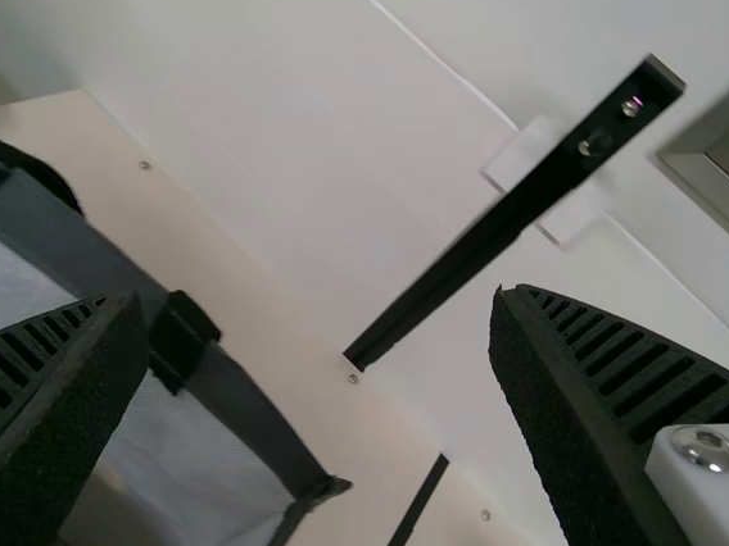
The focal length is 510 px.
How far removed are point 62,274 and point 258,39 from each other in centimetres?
42.8

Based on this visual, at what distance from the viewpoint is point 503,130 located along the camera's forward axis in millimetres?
452

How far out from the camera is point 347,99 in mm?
523

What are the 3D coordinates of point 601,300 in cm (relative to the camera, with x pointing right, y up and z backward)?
(22.6, -2.6, -48.3)

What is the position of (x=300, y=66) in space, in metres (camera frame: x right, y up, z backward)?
(-0.068, 0.221, -0.534)

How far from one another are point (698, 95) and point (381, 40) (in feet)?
1.034

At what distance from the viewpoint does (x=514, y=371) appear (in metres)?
0.102

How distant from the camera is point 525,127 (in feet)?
1.424

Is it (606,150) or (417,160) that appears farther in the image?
(417,160)

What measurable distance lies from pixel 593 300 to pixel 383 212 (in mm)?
236

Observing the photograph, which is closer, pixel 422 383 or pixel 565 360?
pixel 565 360

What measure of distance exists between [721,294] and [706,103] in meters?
0.221

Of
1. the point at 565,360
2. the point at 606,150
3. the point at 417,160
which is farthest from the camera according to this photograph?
the point at 417,160

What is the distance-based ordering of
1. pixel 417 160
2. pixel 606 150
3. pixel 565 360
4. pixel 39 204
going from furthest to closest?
1. pixel 417 160
2. pixel 606 150
3. pixel 39 204
4. pixel 565 360

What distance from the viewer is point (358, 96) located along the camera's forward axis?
20.26 inches

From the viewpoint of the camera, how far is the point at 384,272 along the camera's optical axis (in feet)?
2.012

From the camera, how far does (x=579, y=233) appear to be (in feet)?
1.514

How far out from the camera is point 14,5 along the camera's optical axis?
75.2 centimetres

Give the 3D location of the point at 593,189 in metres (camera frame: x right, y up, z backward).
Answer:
(0.194, 0.071, -0.428)

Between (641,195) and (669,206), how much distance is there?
0.031 meters

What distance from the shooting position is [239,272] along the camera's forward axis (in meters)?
0.713

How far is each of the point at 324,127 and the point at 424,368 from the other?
1.064 ft

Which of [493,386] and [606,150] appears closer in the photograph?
[606,150]
